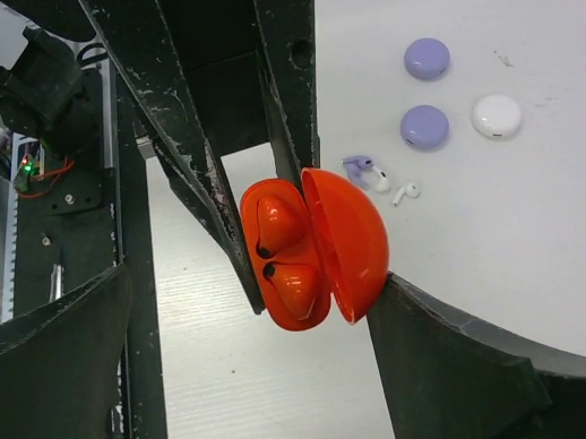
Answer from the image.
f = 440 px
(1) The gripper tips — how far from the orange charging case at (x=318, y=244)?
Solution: 0.030 metres
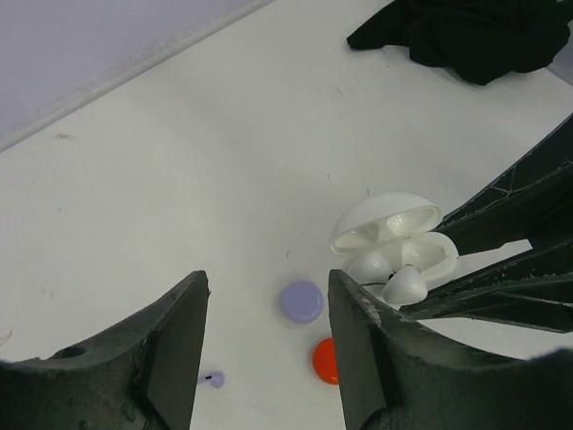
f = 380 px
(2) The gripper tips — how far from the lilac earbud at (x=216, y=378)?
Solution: 0.305 metres
